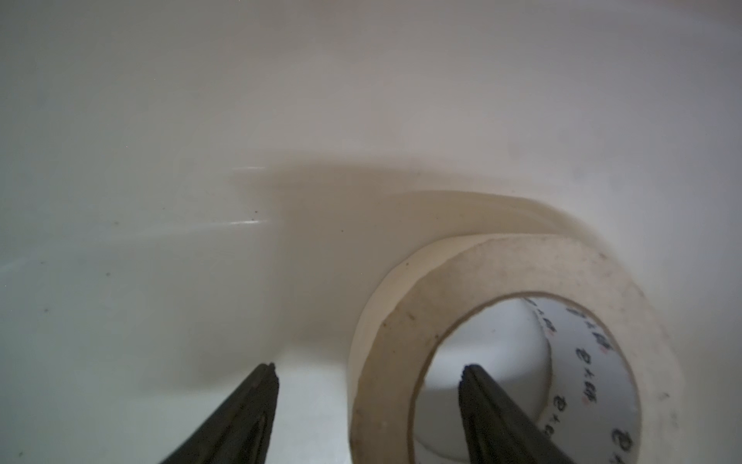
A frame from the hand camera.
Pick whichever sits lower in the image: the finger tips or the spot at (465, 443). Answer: The spot at (465, 443) is lower in the image.
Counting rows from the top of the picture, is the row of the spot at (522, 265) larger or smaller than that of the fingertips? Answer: The row number is smaller for the spot at (522, 265).
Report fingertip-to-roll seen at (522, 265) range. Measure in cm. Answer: Around 6.5 centimeters, I'd say.
